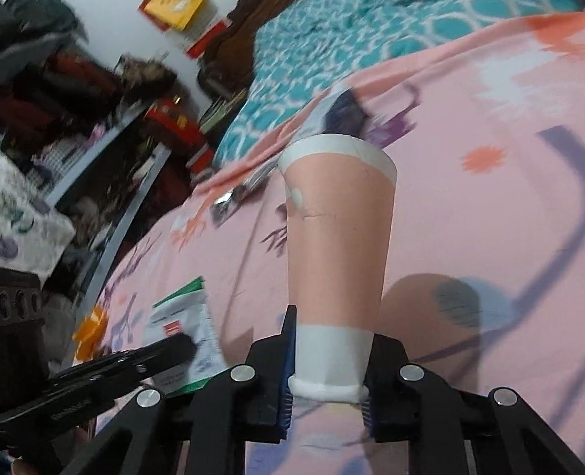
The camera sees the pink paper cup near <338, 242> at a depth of 8 cm.
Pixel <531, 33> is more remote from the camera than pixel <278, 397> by 17 cm.
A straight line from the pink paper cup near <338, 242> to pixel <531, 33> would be 43 cm long.
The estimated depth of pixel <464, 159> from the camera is 19 cm.
